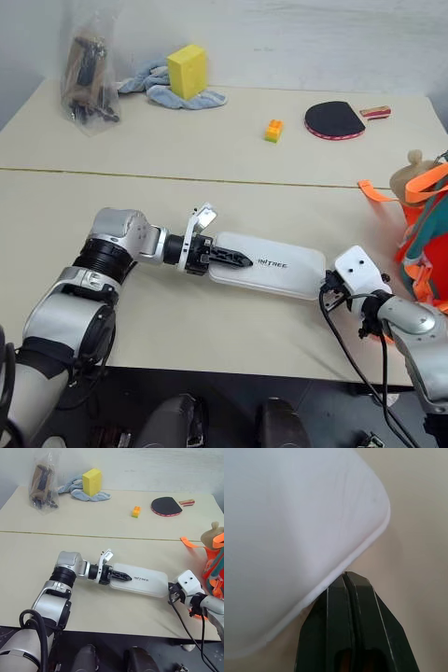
**From the camera, how far is the spot at (358, 612)?
(a) 11.0 centimeters (b) 6.3 centimeters (c) 33.3 centimeters (d) 19.1 centimeters**
b

**Estimate the distance that separates the spot at (371, 496) and the spot at (343, 604).
(a) 7.7 centimeters (b) 4.7 centimeters**
b

**how far away is the spot at (343, 604) from the camera in this shot
(a) 6.7 centimeters (b) 12.4 centimeters (c) 3.6 centimeters**
a

**Tell me by how much the spot at (371, 496) is farther from the camera than the spot at (356, 612).
(a) 4.5 centimeters (b) 2.4 centimeters**
b

**In this picture, how far from the camera is the spot at (347, 619)?
(a) 6.2 centimeters (b) 3.8 centimeters**
a

